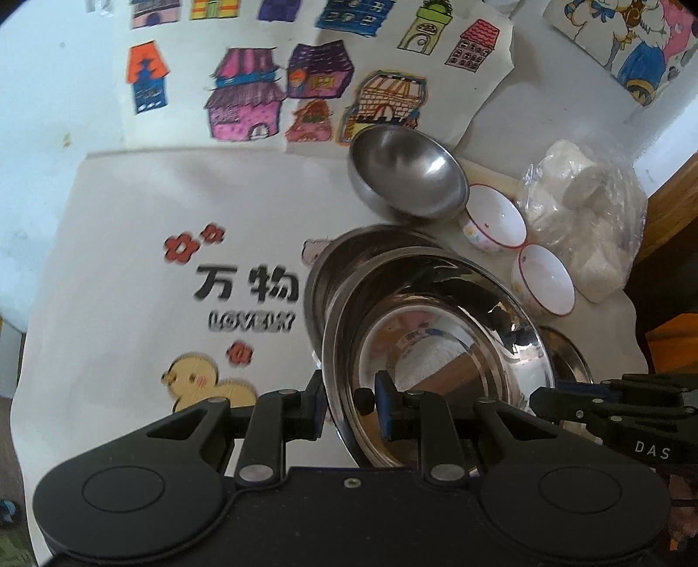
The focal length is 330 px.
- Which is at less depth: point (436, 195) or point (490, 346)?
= point (490, 346)
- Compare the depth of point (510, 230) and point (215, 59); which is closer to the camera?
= point (215, 59)
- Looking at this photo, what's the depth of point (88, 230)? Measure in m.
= 0.228
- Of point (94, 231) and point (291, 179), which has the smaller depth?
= point (94, 231)
